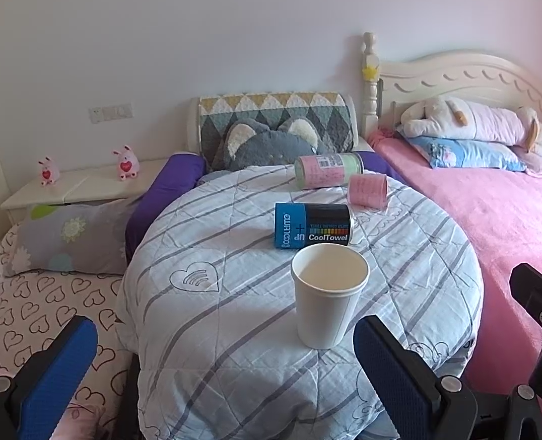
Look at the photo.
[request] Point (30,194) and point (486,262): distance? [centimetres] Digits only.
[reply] 195.4
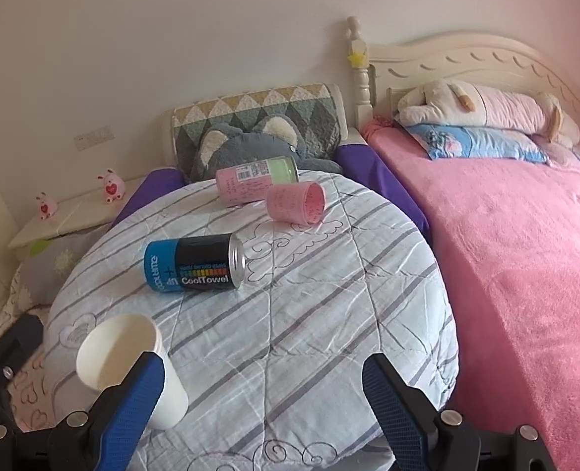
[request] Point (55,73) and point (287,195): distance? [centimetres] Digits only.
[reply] 156.2
